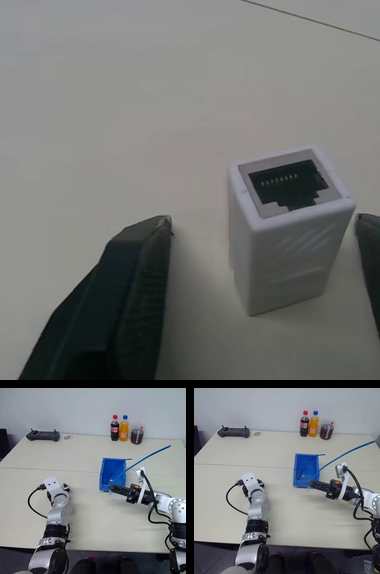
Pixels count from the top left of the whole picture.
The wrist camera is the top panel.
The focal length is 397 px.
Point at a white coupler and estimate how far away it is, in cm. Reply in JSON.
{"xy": [289, 224], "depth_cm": 7.7}
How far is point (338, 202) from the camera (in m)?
0.08
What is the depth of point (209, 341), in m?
0.09
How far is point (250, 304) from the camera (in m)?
0.09
